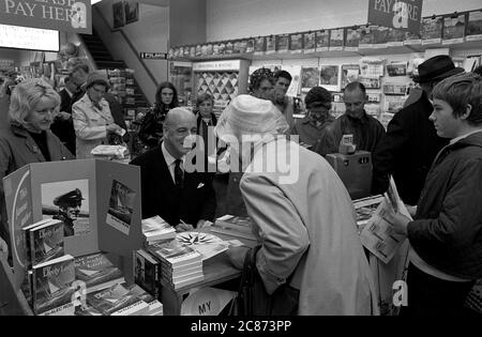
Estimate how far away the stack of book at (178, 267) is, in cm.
159.5
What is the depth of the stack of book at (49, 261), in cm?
141.3
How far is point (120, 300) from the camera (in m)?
1.517
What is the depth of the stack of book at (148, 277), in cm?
165.1
